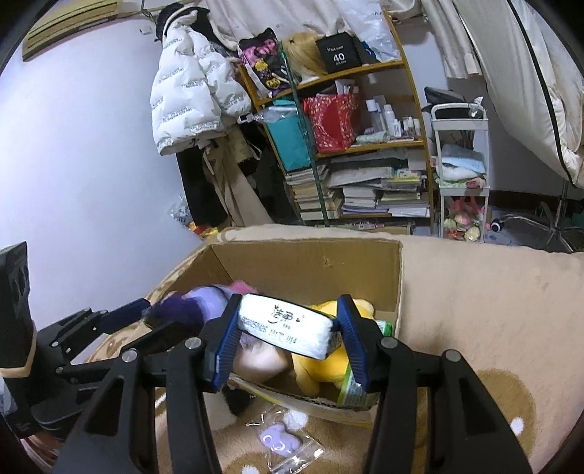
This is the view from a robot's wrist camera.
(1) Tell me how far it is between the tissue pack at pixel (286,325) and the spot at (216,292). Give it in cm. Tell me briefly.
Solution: Going straight from the tissue pack at pixel (286,325) to the spot at (216,292) covers 12.5 cm.
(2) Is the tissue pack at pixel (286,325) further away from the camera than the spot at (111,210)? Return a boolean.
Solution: false
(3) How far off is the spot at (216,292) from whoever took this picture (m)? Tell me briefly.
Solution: The range from the camera to the spot at (216,292) is 0.200 m.
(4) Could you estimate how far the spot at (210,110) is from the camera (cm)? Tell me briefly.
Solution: From where the picture was taken, the spot at (210,110) is about 73.0 cm away.
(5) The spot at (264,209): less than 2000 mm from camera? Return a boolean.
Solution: true
